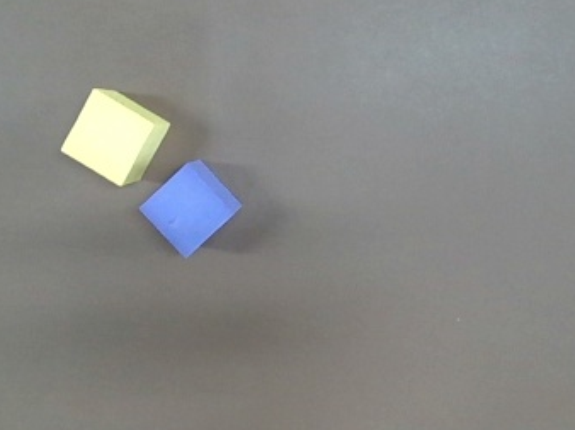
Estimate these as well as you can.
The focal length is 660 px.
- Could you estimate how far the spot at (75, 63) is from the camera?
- 62.4 centimetres
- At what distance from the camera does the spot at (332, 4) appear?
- 60.1 centimetres
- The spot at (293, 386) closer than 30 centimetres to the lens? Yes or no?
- no
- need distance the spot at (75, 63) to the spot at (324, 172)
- 25.2 centimetres
